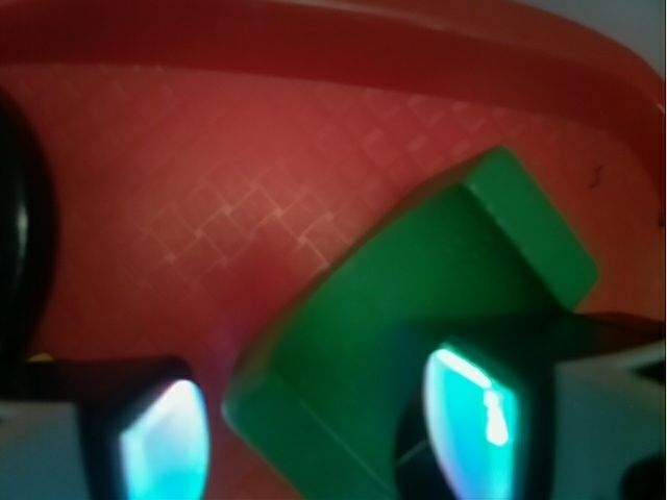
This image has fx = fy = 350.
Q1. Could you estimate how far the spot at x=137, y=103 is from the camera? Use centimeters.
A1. about 7.2 cm

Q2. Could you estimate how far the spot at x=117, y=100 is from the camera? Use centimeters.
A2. about 7.1 cm

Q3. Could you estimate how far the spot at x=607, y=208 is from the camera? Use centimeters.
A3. about 8.7 cm

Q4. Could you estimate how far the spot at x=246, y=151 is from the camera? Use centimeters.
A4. about 7.5 cm

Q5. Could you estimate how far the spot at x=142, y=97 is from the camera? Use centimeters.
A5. about 7.2 cm

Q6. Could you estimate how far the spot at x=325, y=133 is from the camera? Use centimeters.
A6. about 7.7 cm

